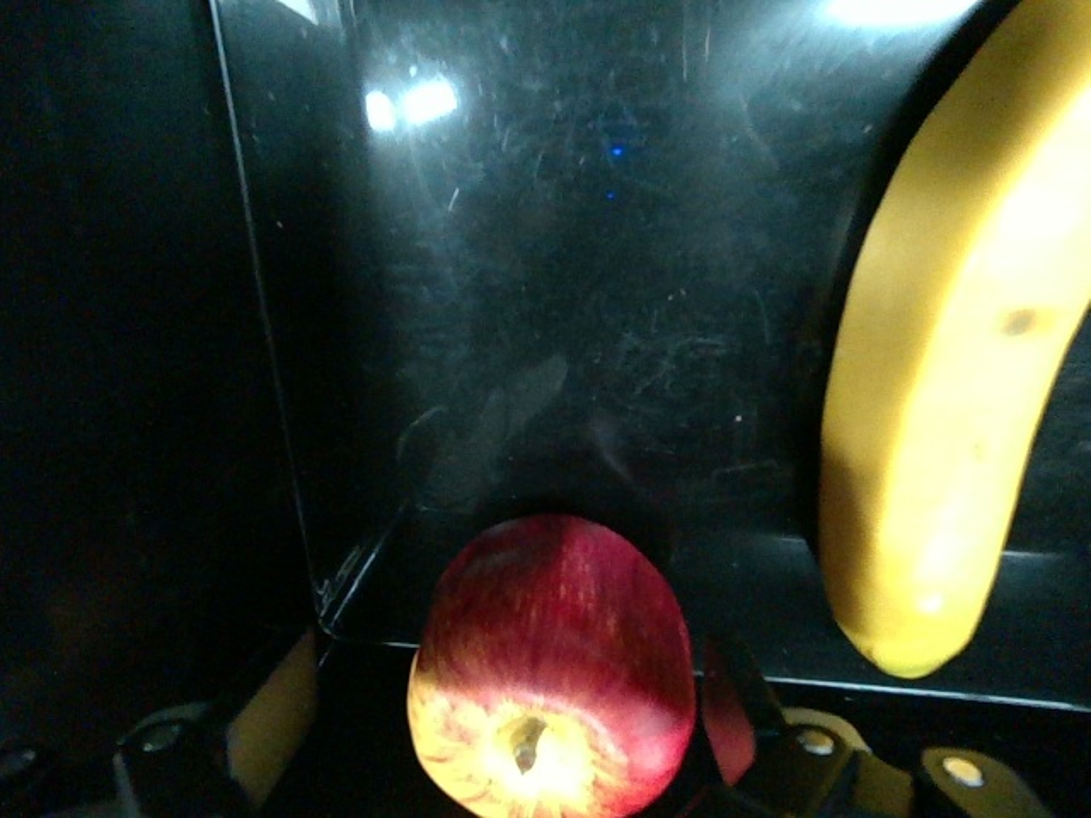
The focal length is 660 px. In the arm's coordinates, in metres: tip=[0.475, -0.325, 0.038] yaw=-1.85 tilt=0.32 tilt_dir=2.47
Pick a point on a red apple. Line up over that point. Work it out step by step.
Red apple: pixel (549, 673)
Spot straight below the gripper: (509, 666)
Offset right in the picture ≈ 0.013 m
Offset up in the picture ≈ 0.018 m
Picture right, in the arm's axes = (cos(yaw), sin(yaw)) = (cos(-1.85), sin(-1.85)) = (-0.276, -0.961)
Picture up, in the arm's axes = (-sin(yaw), cos(yaw)) = (0.961, -0.276)
Move = offset right × picture right + offset up × picture up = 0.013 × (-0.276, -0.961) + 0.018 × (0.961, -0.276) = (0.014, -0.017) m
Target = tip + move = (0.475, -0.325) + (0.014, -0.017) = (0.489, -0.342) m
Length of the move = √(0.014² + (-0.017)²) = 0.022 m
Lined up to begin with (within 0.02 m)? 0.022 ≥ 0.02, so no
